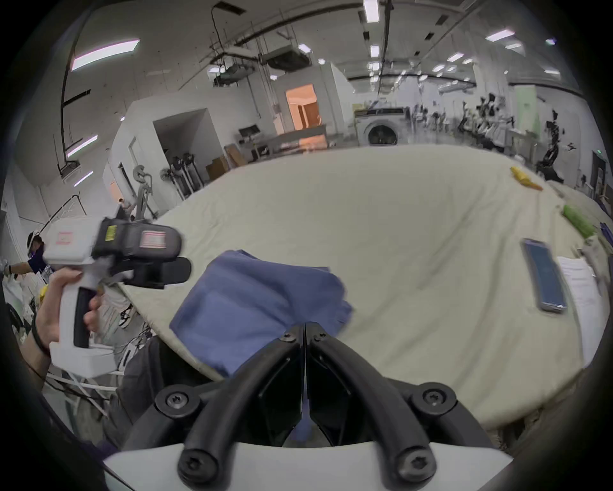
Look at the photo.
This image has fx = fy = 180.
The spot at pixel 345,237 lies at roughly 30.9 cm from the camera.
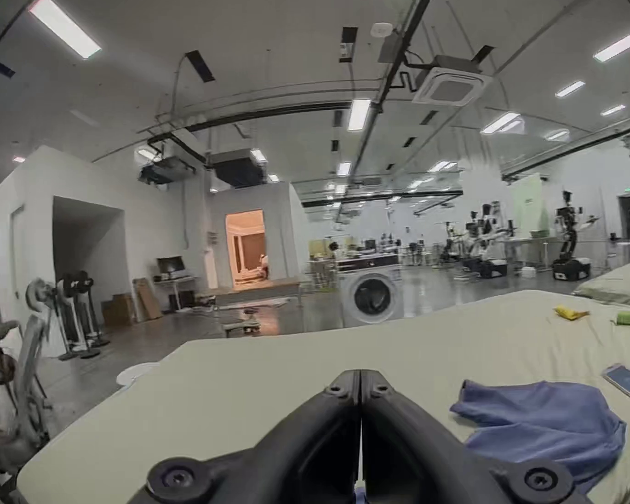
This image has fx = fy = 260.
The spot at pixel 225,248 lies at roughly 737.3 cm from the camera.
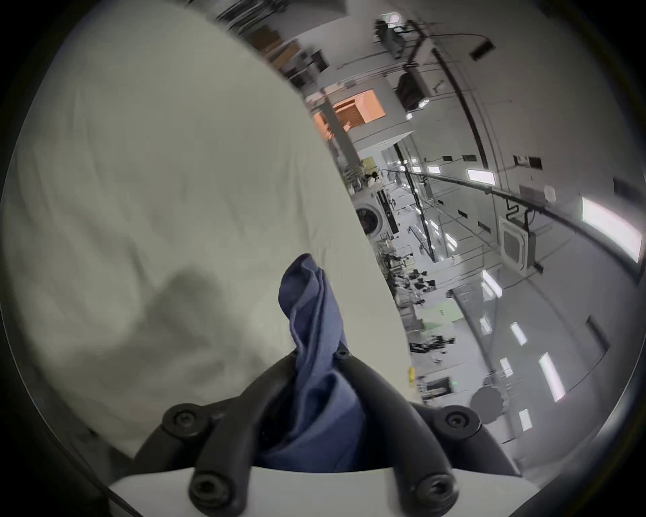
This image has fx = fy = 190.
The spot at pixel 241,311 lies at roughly 16.6 cm from the camera.
